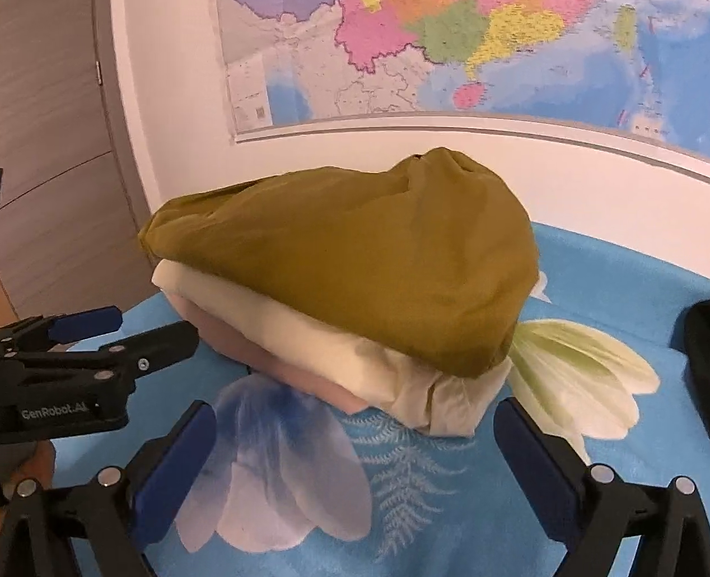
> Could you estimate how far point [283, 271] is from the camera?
approx. 21.5cm
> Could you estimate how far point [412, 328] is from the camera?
approx. 18.1cm
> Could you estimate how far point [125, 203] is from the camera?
approx. 106.9cm
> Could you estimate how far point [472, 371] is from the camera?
approx. 17.8cm
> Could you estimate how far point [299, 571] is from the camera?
approx. 12.3cm
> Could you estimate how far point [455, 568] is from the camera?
approx. 11.5cm
